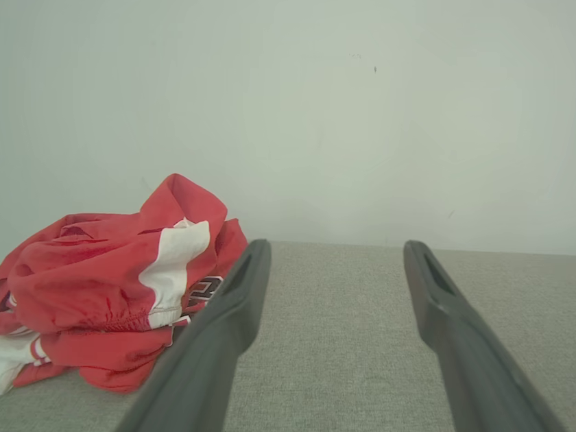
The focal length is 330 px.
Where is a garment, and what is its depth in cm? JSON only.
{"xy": [109, 280], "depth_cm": 22.5}
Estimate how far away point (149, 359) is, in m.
0.25
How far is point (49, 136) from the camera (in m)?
0.57
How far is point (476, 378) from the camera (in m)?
0.07
